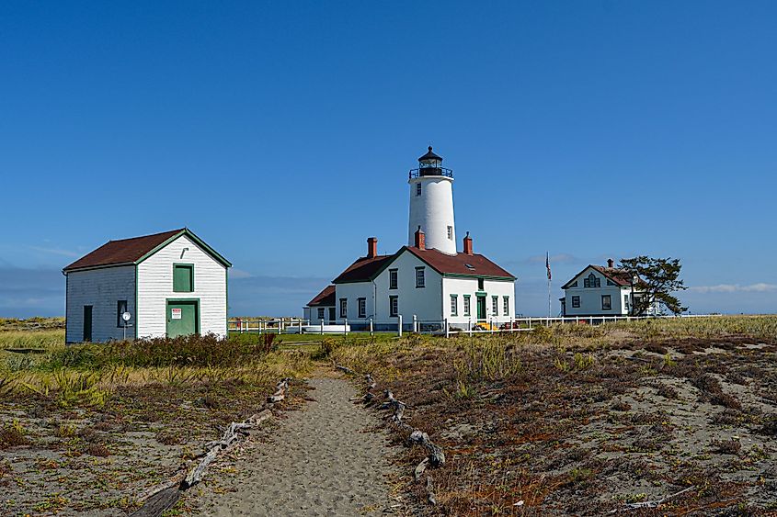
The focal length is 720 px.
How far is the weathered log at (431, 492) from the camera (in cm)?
900.8
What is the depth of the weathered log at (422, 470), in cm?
1026.6
